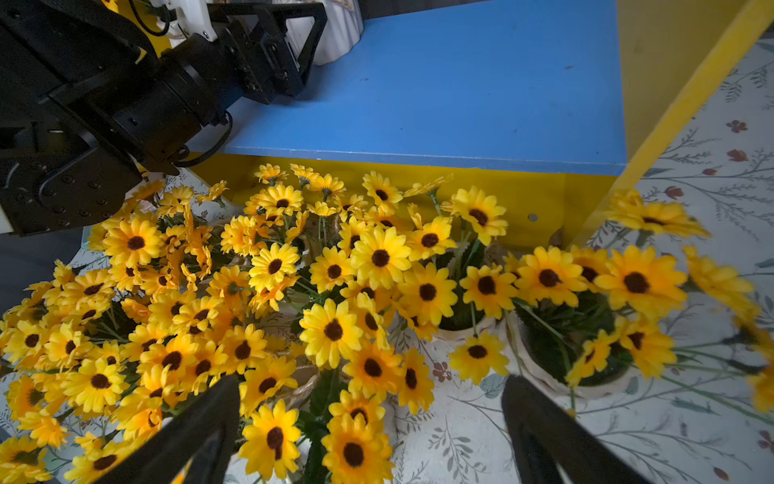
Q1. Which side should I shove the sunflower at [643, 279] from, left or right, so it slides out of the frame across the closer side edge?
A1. left

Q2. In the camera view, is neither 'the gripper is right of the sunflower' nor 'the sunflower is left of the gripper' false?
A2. no

